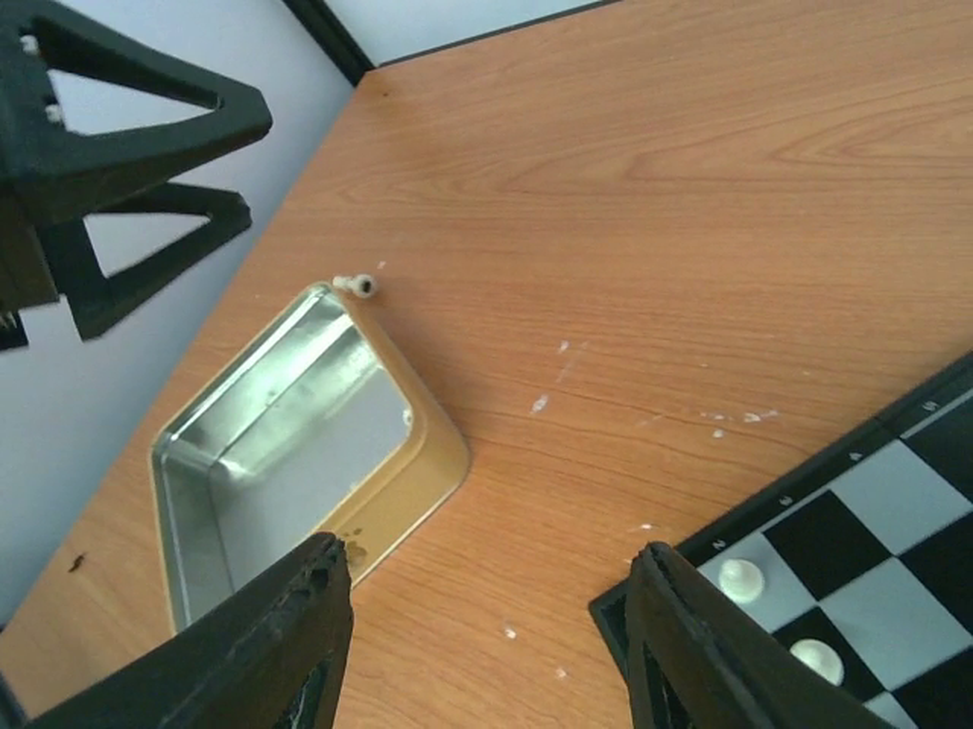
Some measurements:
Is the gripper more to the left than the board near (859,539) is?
Yes
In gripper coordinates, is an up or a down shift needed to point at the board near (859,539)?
Down
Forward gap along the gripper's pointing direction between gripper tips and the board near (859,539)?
Approx. 9.4 cm
